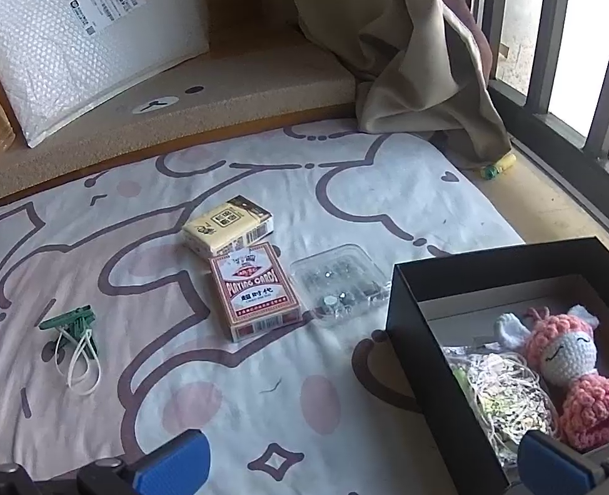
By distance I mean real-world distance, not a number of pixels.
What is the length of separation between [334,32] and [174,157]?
0.344m

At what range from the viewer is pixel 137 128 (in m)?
0.592

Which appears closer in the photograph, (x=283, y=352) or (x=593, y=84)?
(x=283, y=352)

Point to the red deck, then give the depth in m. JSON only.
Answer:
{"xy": [254, 289], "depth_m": 0.386}

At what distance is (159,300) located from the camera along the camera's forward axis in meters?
0.409

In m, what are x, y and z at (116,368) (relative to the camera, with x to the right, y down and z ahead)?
(-0.157, 0.093, 0.353)

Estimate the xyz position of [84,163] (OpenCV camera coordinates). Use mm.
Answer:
(-306, -126, 593)

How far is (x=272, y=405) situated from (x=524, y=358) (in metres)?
0.189

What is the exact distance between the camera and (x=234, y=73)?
0.689m

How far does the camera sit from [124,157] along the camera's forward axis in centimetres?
61.0

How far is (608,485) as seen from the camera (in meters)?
0.068

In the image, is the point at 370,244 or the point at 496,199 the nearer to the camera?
the point at 370,244

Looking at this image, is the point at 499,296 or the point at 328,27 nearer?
the point at 499,296

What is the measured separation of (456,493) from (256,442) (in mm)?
139

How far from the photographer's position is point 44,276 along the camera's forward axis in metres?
0.455

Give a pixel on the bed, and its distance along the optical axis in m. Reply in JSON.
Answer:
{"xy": [52, 256], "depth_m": 0.482}

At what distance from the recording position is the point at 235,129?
2.094 feet

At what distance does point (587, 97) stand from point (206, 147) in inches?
20.03

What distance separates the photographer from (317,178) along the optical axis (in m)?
0.549
